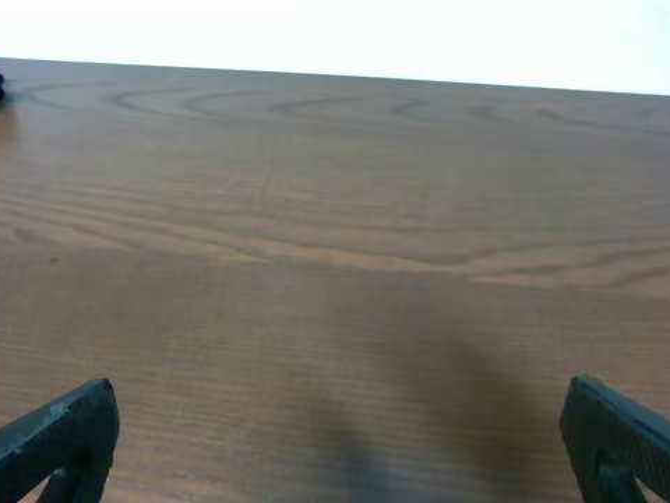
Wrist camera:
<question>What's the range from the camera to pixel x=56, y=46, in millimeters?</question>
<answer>598mm</answer>
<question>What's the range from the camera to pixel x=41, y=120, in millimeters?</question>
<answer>482mm</answer>
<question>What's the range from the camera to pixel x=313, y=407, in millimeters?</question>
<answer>247mm</answer>
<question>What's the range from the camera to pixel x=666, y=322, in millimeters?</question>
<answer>292mm</answer>
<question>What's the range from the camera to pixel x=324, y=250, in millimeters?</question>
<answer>338mm</answer>
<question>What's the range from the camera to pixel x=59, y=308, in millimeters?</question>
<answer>295mm</answer>
